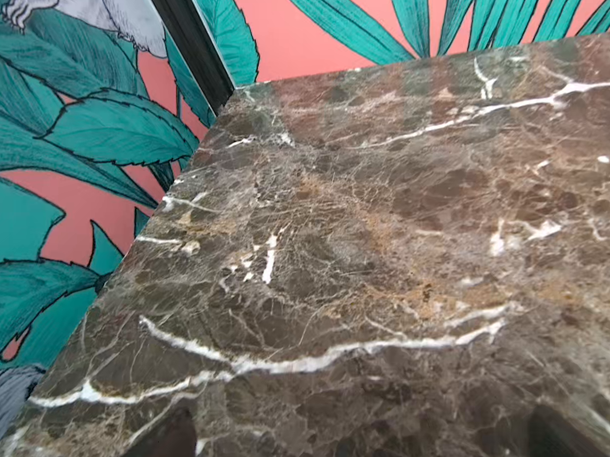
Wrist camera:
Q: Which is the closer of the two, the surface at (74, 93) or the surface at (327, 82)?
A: surface at (74, 93)
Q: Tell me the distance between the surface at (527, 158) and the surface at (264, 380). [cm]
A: 22.1
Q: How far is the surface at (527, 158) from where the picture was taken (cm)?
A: 22.0
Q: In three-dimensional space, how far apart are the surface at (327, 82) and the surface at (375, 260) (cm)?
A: 24.5
